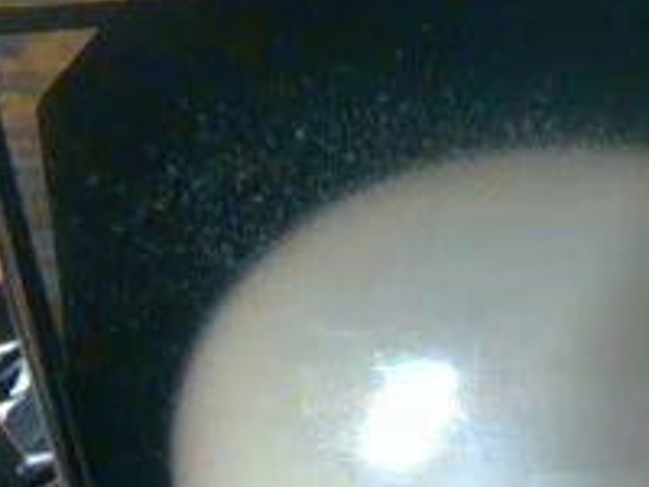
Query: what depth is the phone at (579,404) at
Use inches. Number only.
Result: 2.7
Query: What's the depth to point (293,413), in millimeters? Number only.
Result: 73
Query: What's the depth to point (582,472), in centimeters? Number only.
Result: 7.0
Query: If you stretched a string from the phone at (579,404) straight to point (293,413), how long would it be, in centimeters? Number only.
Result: 1.9
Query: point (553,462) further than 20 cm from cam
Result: No
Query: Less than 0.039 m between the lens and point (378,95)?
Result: No
